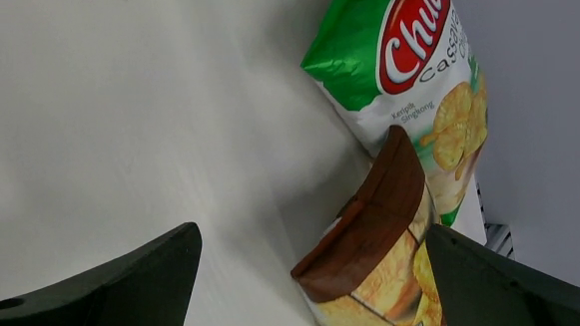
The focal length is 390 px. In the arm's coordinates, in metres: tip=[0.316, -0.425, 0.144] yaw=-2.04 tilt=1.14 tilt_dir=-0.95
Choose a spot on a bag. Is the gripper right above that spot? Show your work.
Bag: at (389, 57)
Spot straight below the gripper: (165, 225)
Error right in the picture ~ 0.122 m
Error up in the picture ~ 0.122 m
Picture right, in the arm's axes = (cos(yaw), sin(yaw)) = (cos(-2.04), sin(-2.04)) = (-0.452, -0.892)
Picture up, in the arm's axes = (-sin(yaw), cos(yaw)) = (0.892, -0.452)
Move = error right * picture right + error up * picture up = 0.122 * (-0.452, -0.892) + 0.122 * (0.892, -0.452) = (0.054, -0.164) m
Goal = tip + move = (0.316, -0.425) + (0.054, -0.164) = (0.370, -0.589) m
Distance to move = sqrt(0.054**2 + (-0.164)**2) = 0.173 m
Lined up (within 0.02 m)? 0.173 >= 0.02, so no
